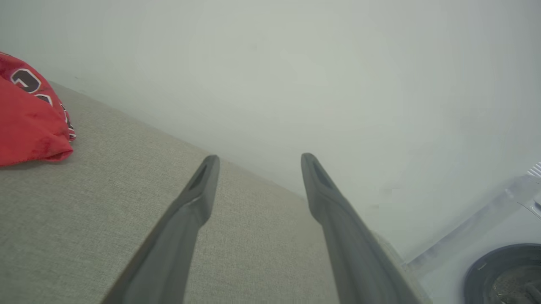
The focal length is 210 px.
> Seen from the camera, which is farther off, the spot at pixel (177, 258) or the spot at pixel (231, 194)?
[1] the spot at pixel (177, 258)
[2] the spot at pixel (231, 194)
[2]
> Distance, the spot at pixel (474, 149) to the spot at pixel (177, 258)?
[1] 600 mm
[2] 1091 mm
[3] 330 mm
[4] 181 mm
[2]
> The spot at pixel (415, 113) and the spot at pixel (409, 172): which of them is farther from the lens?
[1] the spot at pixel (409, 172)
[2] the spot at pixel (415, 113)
[1]
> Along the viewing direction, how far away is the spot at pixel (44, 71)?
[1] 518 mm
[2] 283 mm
[1]
